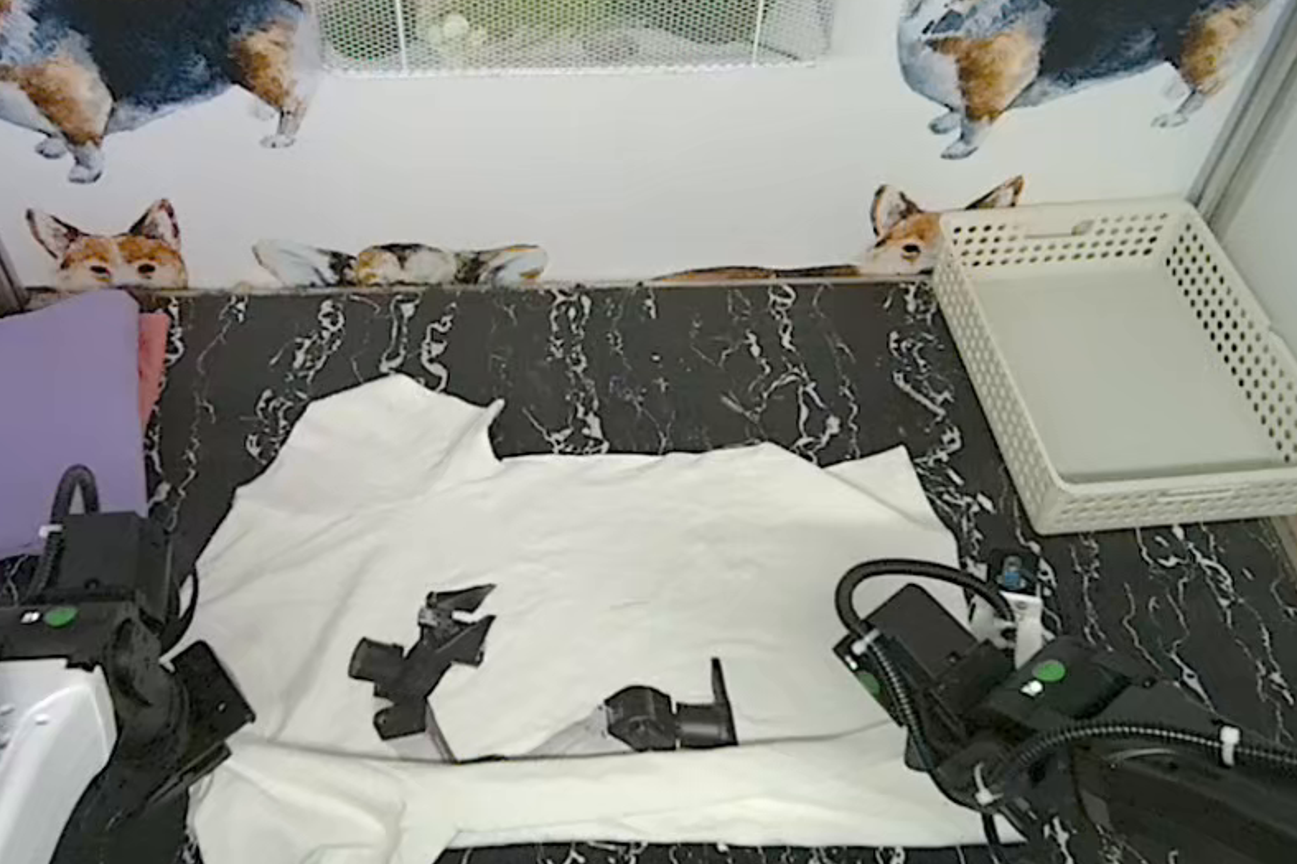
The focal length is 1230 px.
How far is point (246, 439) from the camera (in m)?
1.126
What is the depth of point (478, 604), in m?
1.011
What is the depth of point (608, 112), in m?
1.125
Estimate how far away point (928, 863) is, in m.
0.874
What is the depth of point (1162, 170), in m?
1.180
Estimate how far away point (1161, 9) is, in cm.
105.8
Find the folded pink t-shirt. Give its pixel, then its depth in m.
(154, 328), 1.182 m
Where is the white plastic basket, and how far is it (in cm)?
(1086, 319), 122.8 cm
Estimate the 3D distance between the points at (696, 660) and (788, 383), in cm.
31.2
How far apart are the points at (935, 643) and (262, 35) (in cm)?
74.1
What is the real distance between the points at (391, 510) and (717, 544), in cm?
28.3
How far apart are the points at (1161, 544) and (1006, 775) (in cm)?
54.1
